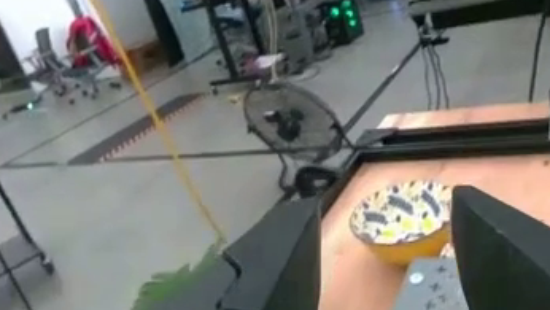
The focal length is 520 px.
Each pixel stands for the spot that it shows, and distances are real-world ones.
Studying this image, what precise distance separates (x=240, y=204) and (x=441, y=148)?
2.04 m

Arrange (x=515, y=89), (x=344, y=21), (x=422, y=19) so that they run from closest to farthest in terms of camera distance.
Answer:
(x=422, y=19), (x=515, y=89), (x=344, y=21)

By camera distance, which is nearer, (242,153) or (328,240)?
(328,240)

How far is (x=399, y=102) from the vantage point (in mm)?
3225

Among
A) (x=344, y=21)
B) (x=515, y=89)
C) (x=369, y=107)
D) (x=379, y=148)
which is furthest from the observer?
(x=344, y=21)

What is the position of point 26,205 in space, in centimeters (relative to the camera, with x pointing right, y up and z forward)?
(-171.9, -34.4, 382.9)

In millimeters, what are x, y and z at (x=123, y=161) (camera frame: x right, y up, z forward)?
(-1118, -38, 4005)

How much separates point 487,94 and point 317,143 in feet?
3.27

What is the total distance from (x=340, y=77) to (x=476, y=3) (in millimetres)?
3120

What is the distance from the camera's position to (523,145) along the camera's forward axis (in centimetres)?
67.7

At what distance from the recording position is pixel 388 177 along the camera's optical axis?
2.464 ft

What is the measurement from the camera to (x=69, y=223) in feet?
10.71

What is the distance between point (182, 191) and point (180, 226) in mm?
427

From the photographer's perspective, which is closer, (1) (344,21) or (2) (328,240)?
(2) (328,240)

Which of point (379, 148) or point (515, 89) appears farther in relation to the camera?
point (515, 89)

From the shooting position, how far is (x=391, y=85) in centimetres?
352.9

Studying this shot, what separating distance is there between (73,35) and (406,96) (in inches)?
151.17

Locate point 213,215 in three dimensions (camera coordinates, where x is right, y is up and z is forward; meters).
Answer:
(-0.303, -0.304, 2.723)

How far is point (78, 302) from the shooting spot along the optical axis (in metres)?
2.43

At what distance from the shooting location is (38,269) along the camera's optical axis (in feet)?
9.37

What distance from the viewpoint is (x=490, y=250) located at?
0.268ft

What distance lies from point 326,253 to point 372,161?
21.9cm

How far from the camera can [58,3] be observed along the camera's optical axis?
18.111 feet
